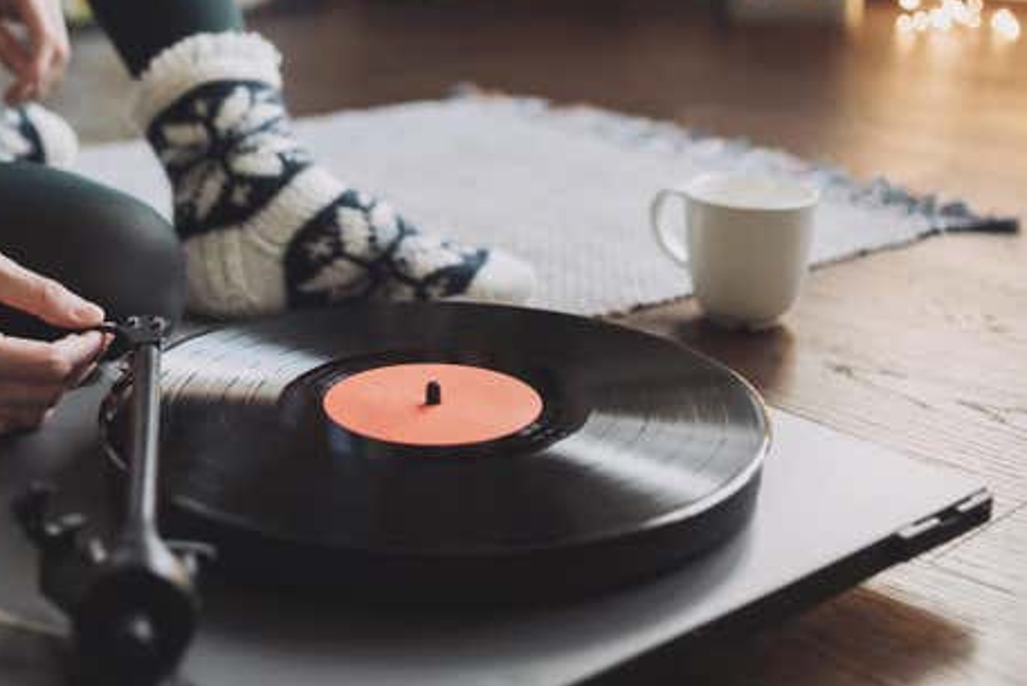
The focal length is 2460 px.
What's the span of the vinyl record along its longest direction? In m, please. Tell me briefly. Around 0.29 m long.
Can you estimate how wide the white ceramic mug actually is? In m, please. Tell me briefly. Approximately 0.10 m.
Estimate depth: the knit sock at x=284, y=199. In m, please. Tell me briefly. It's roughly 1.53 m from the lens.
Give me the width of the knit sock at x=284, y=199, please. In m, please. Tell me briefly. I'd put it at 0.12 m.
what is distance of the vinyl record to the camera
In m, please. Tell me briefly. I'd say 1.10 m.
